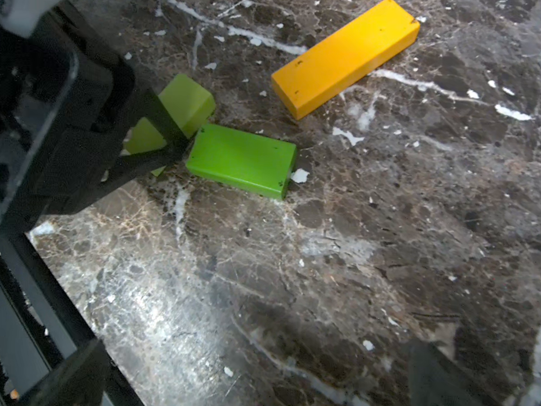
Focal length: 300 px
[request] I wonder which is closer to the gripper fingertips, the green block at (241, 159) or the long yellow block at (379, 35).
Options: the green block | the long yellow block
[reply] the green block
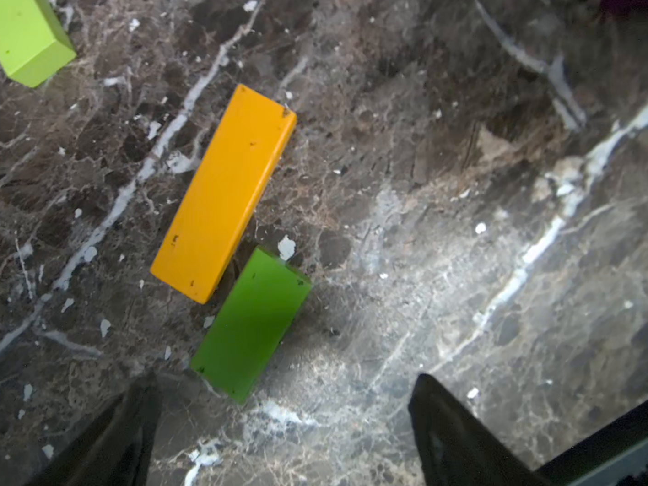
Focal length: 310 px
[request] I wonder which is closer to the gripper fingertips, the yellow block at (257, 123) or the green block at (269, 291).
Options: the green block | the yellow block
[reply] the green block
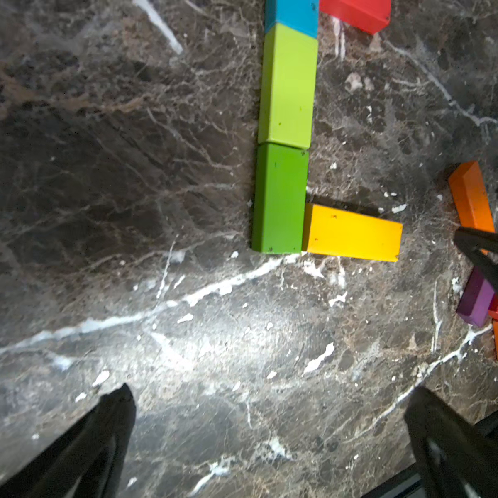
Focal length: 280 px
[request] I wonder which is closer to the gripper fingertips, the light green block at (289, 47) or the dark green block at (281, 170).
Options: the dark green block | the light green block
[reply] the dark green block
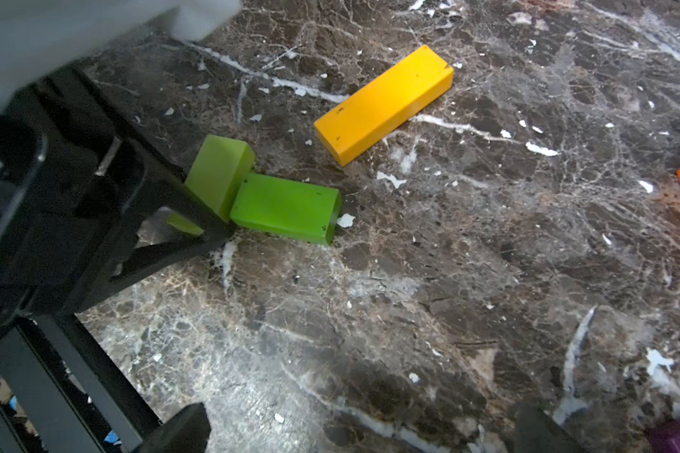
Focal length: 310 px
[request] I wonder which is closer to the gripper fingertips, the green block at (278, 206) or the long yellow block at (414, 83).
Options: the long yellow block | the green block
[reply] the green block
